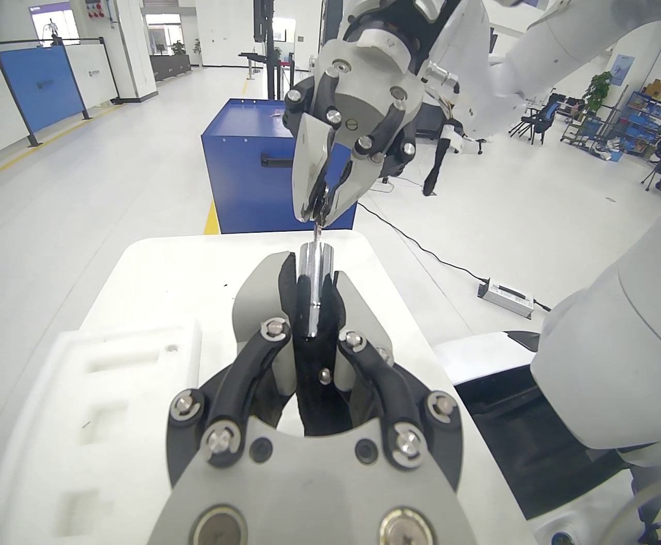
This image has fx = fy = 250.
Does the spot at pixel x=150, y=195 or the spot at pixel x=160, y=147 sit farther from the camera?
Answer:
spot at pixel x=160, y=147
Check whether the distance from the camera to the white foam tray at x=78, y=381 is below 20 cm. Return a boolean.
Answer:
false
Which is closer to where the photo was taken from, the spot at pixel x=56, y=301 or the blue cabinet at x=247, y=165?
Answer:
blue cabinet at x=247, y=165
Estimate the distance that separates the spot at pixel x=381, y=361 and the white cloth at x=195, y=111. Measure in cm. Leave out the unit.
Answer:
no white cloth in this image
